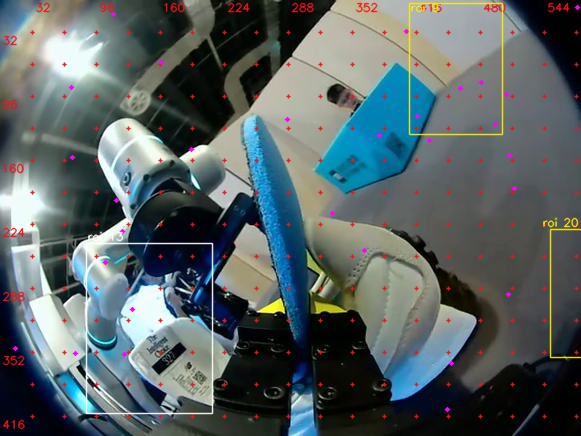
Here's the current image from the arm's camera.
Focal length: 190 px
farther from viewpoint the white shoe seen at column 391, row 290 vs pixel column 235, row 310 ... pixel column 235, row 310
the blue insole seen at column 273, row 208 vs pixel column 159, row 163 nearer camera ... the blue insole seen at column 273, row 208
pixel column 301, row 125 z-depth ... 1.76 m
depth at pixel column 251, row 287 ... 1.86 m
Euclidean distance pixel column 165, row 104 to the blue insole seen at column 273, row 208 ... 5.07 m
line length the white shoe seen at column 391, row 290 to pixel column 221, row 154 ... 1.82 m
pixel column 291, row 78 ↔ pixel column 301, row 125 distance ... 0.58 m
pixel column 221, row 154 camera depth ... 1.58 m
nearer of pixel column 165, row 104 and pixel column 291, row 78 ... pixel column 291, row 78
